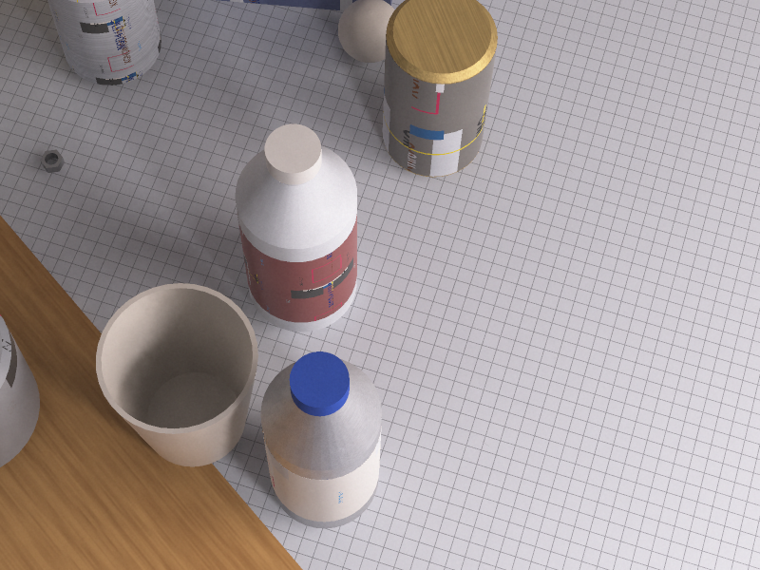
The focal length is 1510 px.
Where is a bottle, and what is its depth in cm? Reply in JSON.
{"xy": [298, 230], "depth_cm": 82.6}
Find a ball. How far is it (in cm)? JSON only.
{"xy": [365, 29], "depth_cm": 98.8}
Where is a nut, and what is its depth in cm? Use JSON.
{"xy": [49, 156], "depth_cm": 98.6}
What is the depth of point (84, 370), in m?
0.927
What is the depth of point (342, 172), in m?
0.840
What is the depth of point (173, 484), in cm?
89.8
